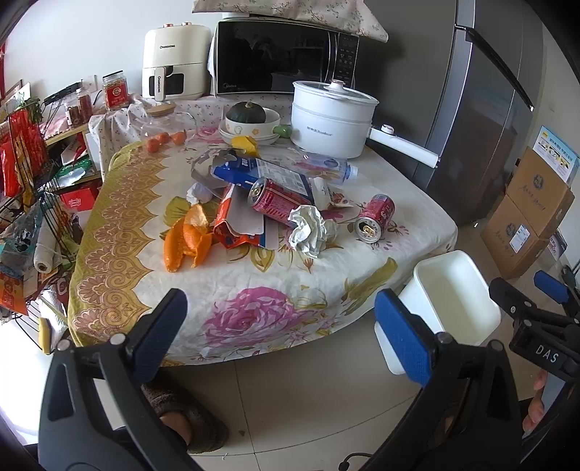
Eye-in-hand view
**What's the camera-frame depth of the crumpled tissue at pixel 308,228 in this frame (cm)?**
Approximately 29.9 cm.

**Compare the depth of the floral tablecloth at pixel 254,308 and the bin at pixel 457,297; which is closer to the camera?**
Going with the floral tablecloth.

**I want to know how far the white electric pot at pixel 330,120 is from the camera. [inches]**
18.4 in, roughly.

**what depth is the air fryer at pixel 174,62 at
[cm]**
It's 49.8 cm away.

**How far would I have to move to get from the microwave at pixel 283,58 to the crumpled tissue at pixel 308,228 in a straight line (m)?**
About 0.554 m, straight-line.

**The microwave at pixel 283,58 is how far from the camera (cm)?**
Approximately 52.4 cm.

